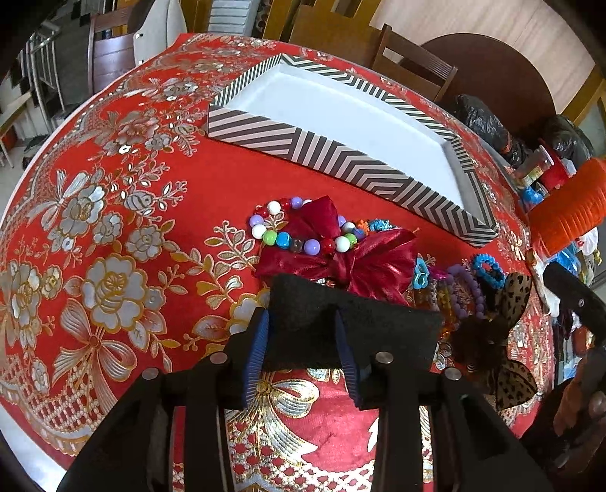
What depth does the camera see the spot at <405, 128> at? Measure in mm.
Close to 311 mm.
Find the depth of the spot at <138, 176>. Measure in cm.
Close to 14.7 cm.
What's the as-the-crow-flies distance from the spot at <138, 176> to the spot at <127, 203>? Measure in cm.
Around 2.7 cm.
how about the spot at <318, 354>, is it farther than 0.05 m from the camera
yes
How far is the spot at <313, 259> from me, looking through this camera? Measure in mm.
I'd say 139 mm.
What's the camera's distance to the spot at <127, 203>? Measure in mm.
That's 135 mm.
